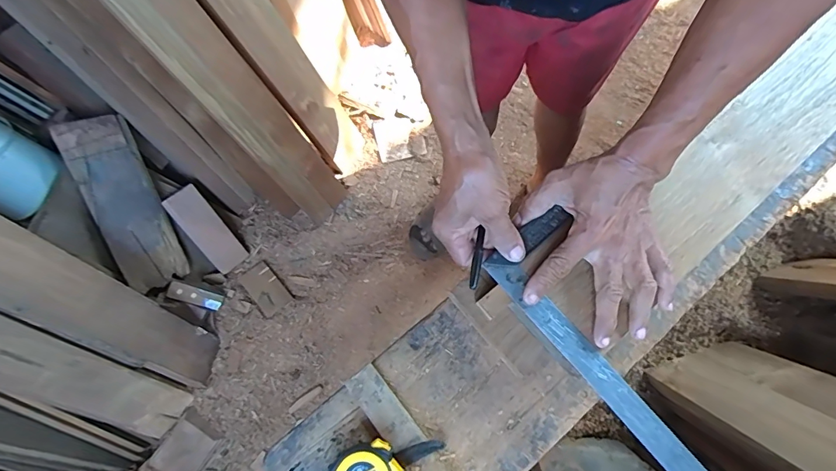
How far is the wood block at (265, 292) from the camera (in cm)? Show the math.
Edges: (250, 268), (280, 309)
Real span ~ 12.9 cm
Span in the image = sqrt((280 - 250)**2 + (309 - 268)**2) = 51 px
Focal length ~ 440 px
Distance from the camera = focal length * real span / span in the image = 440 * 12.9 / 51 = 111.3 cm
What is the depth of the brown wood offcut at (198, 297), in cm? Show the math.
Edges: (167, 287), (222, 305)
Real span ~ 13.8 cm
Span in the image = sqrt((222 - 167)**2 + (305 - 287)**2) = 58 px
Distance from the camera = focal length * real span / span in the image = 440 * 13.8 / 58 = 104.7 cm
